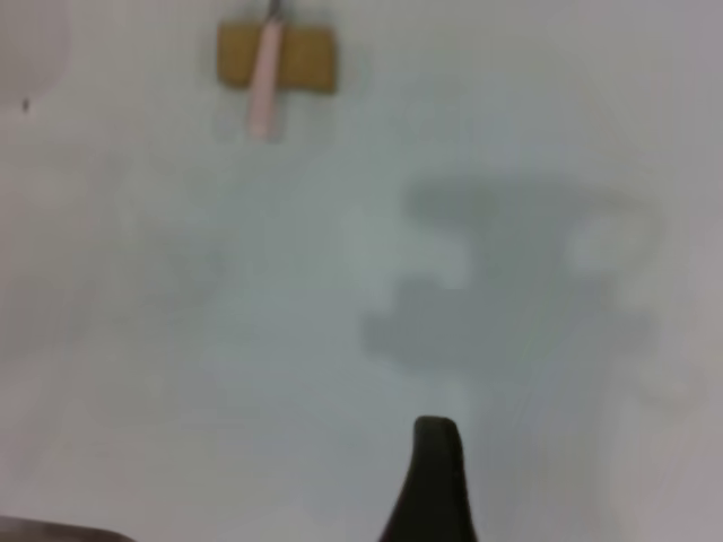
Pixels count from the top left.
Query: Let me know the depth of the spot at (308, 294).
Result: 394 mm
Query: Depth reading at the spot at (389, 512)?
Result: 398 mm
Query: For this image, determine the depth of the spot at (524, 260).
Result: 390 mm
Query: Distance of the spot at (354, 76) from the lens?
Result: 390 mm
